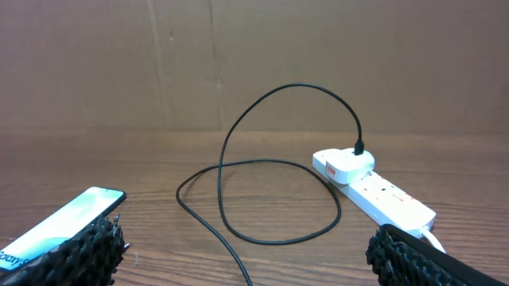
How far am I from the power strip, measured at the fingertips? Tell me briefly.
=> 0.301 m away.
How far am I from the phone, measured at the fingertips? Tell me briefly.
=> 0.391 m away.
